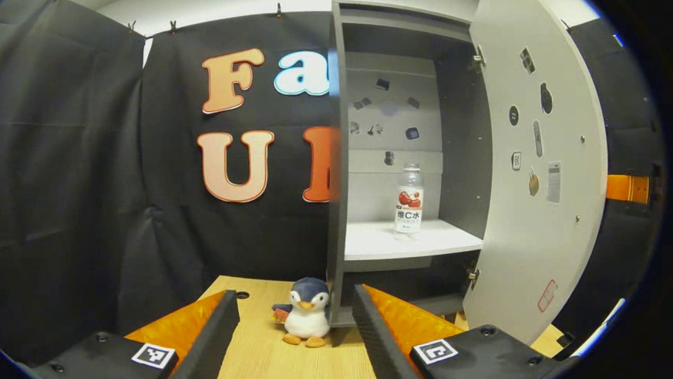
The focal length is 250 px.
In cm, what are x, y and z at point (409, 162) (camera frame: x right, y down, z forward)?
(24.2, -9.7, 78.9)

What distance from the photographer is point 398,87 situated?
770 millimetres

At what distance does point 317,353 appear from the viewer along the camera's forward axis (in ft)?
1.768

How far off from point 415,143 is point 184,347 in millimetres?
827

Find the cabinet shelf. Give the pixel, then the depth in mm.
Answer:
(411, 246), 547 mm

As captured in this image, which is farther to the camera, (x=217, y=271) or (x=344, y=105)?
(x=217, y=271)

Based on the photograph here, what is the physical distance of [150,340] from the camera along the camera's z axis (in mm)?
66

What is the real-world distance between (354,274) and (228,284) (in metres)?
0.528

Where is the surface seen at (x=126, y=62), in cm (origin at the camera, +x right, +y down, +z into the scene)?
(-92.7, -66.8, 67.3)

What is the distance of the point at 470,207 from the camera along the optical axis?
2.019ft

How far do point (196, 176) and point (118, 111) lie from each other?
0.499 metres

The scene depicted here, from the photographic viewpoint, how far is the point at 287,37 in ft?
2.993

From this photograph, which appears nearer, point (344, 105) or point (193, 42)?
point (344, 105)

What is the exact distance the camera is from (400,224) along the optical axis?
0.594 metres

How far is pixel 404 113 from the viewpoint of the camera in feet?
2.561

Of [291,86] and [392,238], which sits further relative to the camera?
[291,86]

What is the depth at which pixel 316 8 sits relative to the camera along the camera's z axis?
36.31 inches

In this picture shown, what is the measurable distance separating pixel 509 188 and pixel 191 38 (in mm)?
1415
